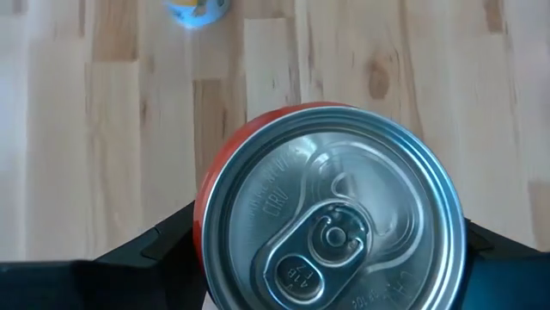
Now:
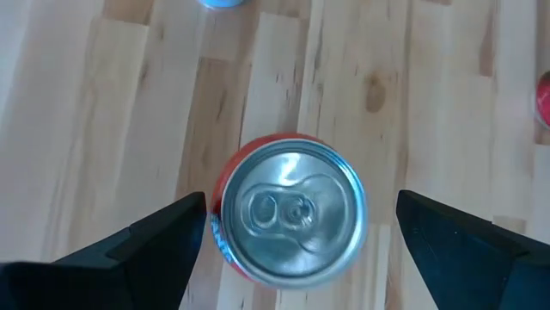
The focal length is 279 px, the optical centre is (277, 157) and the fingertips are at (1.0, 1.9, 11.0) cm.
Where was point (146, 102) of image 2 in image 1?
[152, 137]
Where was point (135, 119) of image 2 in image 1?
[144, 156]
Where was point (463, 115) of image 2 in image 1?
[477, 81]
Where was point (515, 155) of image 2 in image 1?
[542, 111]
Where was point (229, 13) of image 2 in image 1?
[213, 28]
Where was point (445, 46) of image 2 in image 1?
[445, 10]
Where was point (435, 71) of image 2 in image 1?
[438, 39]
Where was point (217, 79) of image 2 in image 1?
[215, 99]
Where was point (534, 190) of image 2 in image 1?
out of view
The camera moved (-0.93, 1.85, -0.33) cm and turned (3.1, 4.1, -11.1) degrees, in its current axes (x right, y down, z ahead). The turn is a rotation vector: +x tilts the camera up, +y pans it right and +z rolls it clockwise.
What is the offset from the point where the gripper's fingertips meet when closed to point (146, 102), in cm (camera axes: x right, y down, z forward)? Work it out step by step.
In image 1: (152, 137)
Lens distortion: small
Without the rotation = (152, 137) rotated by (-3.1, -4.1, 11.1) degrees = (133, 125)
Disparity in y = 125 − 102 = 23 px
Pixels from centre = 125 − 157 = -32 px
Depth = (focal length × move down − pixels from centre × move ahead) ÷ disparity = (279 × 1.85 − (-32) × (-0.33)) ÷ 23 = (516.15 − 10.56) ÷ 23 = 505.59 ÷ 23 = 22.0 cm
Right of the camera = (x − centre x) × depth ÷ focal length = (146 − 277) × 22.0 ÷ 279 = -10.3 cm
Down from the camera = (y − centre y) × depth ÷ focal length = (102 − 157) × 22.0 ÷ 279 = -4.3 cm
Offset = (right, down, depth) − fingertips = (-10.3, -4.3, 22.0) − (1.0, 1.9, 11.0) = (-11.3, -6.2, 11.0) cm
Is that point where the fingertips would close? no
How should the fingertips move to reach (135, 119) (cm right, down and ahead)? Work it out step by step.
In image 1: (144, 156)
Lens distortion: small
Without the rotation = (144, 156) rotated by (-3.1, -4.1, 11.1) degrees = (120, 143)
Disparity in y = 143 − 119 = 24 px
Pixels from centre = 143 − 157 = -14 px
Depth = (focal length × move down − pixels from centre × move ahead) ÷ disparity = (279 × 1.85 − (-14) × (-0.33)) ÷ 24 = (516.15 − 4.62) ÷ 24 = 511.53 ÷ 24 = 21.3 cm
Right of the camera = (x − centre x) × depth ÷ focal length = (135 − 277) × 21.3 ÷ 279 = -10.8 cm
Down from the camera = (y − centre y) × depth ÷ focal length = (119 − 157) × 21.3 ÷ 279 = -2.9 cm
Offset = (right, down, depth) − fingertips = (-10.8, -2.9, 21.3) − (1.0, 1.9, 11.0) = (-11.8, -4.8, 10.3) cm
Is that point where the fingertips would close? no
